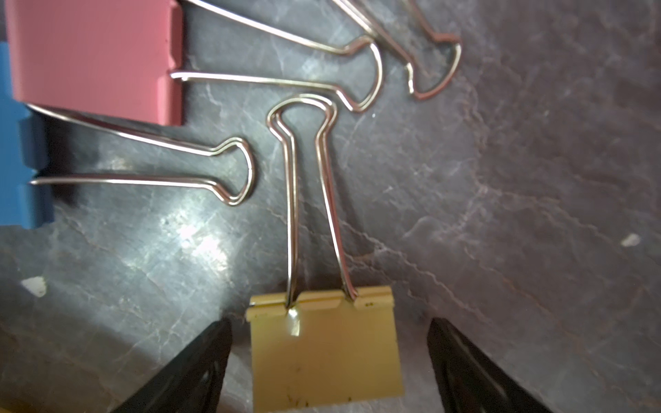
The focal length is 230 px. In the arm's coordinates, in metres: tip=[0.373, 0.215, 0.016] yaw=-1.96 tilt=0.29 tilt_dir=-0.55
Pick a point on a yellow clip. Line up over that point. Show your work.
Yellow clip: at (325, 353)
Spot straight below the gripper: (327, 336)
Offset right in the image ≈ -0.001 m
Offset up in the image ≈ 0.006 m (measured in the arm's xy plane; from this camera angle, the point appears below the landing spot)
Image right, in the arm's axes = (cos(yaw), sin(yaw)) = (cos(-1.96), sin(-1.96)) = (-0.379, -0.925)
Image up, in the arm's axes = (-sin(yaw), cos(yaw)) = (0.925, -0.379)
Move = offset right * image right + offset up * image up = -0.001 * (-0.379, -0.925) + 0.006 * (0.925, -0.379) = (0.006, -0.001) m
New position = tip + move = (0.373, 0.215) + (0.006, -0.001) = (0.379, 0.214) m
Length of the move = sqrt(0.006^2 + (-0.001)^2) = 0.006 m
Lined up to begin with (within 0.02 m)? 0.006 < 0.02, so yes
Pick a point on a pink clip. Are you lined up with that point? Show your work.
Pink clip: at (93, 57)
Spot straight below the gripper: (327, 336)
Offset right in the image ≈ -0.071 m
Offset up in the image ≈ 0.093 m
Image right, in the arm's axes = (cos(yaw), sin(yaw)) = (cos(-1.96), sin(-1.96)) = (-0.379, -0.925)
Image up, in the arm's axes = (-sin(yaw), cos(yaw)) = (0.925, -0.379)
Move = offset right * image right + offset up * image up = -0.071 * (-0.379, -0.925) + 0.093 * (0.925, -0.379) = (0.113, 0.030) m
New position = tip + move = (0.373, 0.215) + (0.113, 0.030) = (0.486, 0.245) m
Length of the move = sqrt(0.113^2 + 0.030^2) = 0.117 m
Lined up (within 0.02 m)? 0.117 >= 0.02, so no
